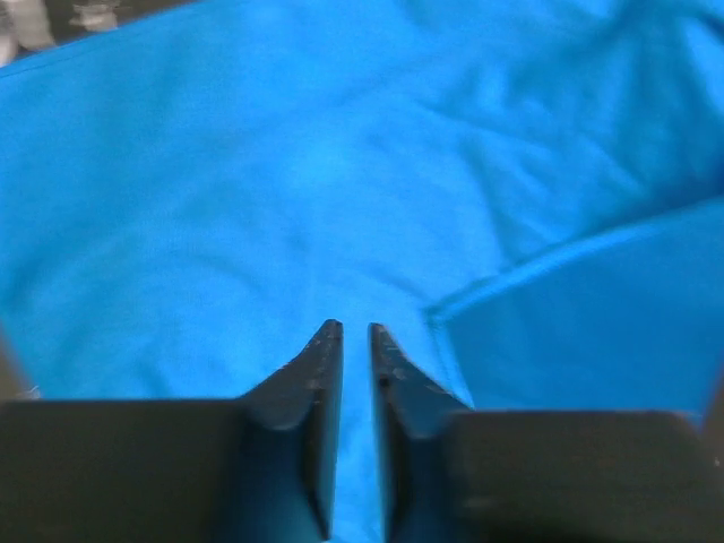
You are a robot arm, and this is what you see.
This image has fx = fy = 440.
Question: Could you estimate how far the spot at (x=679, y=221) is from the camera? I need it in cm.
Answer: Close to 27.8 centimetres.

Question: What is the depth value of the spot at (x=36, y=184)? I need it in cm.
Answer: Maybe 21.4 centimetres.

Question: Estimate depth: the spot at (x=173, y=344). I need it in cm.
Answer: Depth: 23.3 centimetres.

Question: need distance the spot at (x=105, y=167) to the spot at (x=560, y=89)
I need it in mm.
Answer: About 254 millimetres.

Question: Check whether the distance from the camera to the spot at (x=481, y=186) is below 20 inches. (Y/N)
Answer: Y

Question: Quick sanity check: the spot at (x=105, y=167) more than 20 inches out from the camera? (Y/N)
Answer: N

